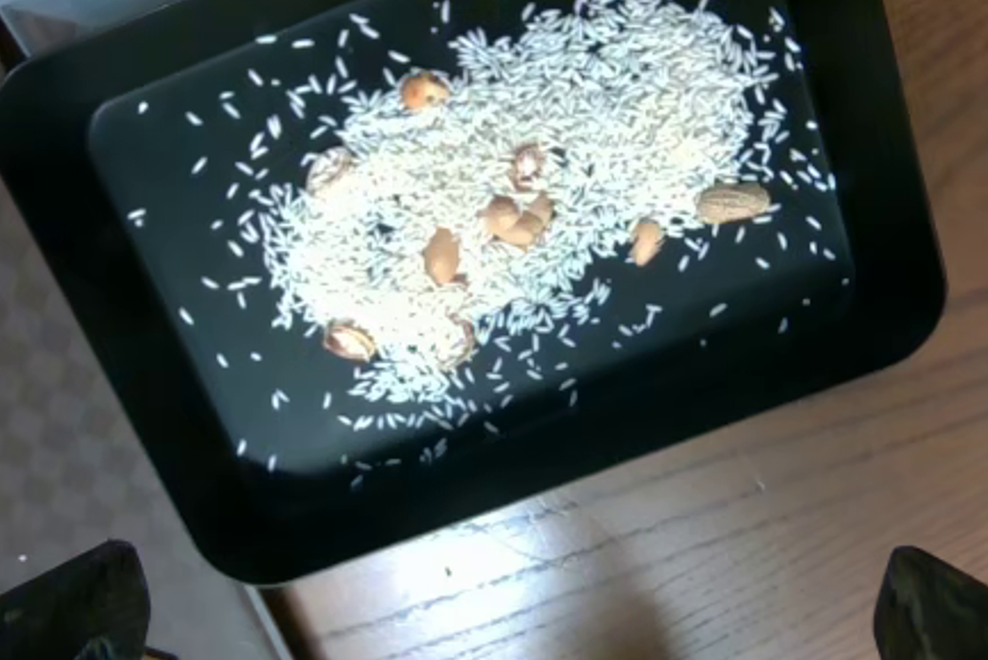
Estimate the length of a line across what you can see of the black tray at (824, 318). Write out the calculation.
True size: about 27.7 cm
Opposite edges: (89, 337), (891, 46)
Size in pixels = sqrt((891 - 89)^2 + (337 - 46)^2) = 853 px
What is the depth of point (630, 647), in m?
0.323
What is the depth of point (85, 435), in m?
0.286
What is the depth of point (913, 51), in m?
0.268
